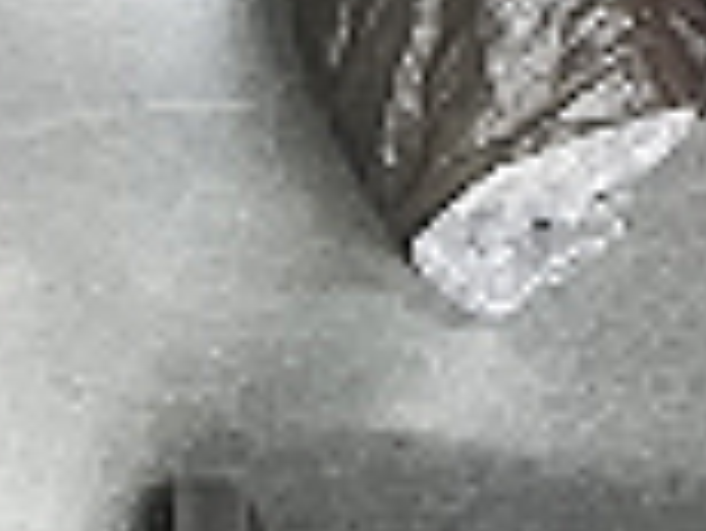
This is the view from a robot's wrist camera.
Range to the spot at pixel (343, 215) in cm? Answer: 66.5 centimetres
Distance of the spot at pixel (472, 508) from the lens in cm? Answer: 72.2 centimetres
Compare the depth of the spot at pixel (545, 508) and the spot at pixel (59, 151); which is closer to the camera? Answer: The spot at pixel (59, 151)
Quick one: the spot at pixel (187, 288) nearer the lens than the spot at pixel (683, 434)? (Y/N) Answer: Y
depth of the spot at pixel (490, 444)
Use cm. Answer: 72.2 centimetres
